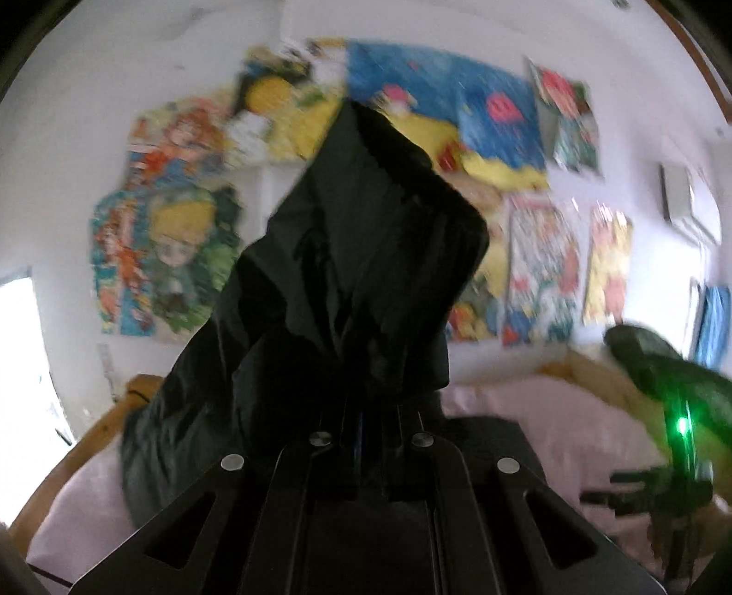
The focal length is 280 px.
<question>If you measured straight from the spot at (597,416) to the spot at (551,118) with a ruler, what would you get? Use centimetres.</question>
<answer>73 centimetres.</answer>
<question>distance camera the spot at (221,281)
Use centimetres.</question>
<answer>54 centimetres.</answer>
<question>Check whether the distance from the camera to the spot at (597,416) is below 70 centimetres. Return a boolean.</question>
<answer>True</answer>
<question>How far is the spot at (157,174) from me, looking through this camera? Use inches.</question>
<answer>18 inches.</answer>
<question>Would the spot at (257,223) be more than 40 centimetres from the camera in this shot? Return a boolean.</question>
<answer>True</answer>
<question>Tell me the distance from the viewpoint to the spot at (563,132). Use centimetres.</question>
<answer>54 centimetres.</answer>
